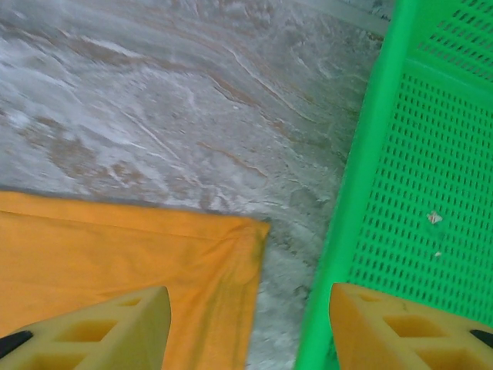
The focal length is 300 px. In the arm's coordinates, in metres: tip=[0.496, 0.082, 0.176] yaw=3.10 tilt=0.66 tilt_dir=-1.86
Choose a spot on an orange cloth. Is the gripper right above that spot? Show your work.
Orange cloth: pixel (72, 254)
Going straight down, the gripper lands at: (214, 267)
Gap right in the image ~ -0.105 m
Gap up in the image ~ 0.012 m
Image right, in the arm's axes = (cos(yaw), sin(yaw)) = (cos(3.10), sin(3.10)) = (-0.999, 0.042)
Image up, in the arm's axes = (-sin(yaw), cos(yaw)) = (-0.042, -0.999)
Move = gap right * image right + gap up * image up = -0.105 * (-0.999, 0.042) + 0.012 * (-0.042, -0.999) = (0.104, -0.016) m
New position = tip + move = (0.496, 0.082) + (0.104, -0.016) = (0.600, 0.066) m
Distance to move = sqrt(0.104**2 + (-0.016)**2) = 0.105 m
Lined up (within 0.02 m)? 0.105 >= 0.02, so no
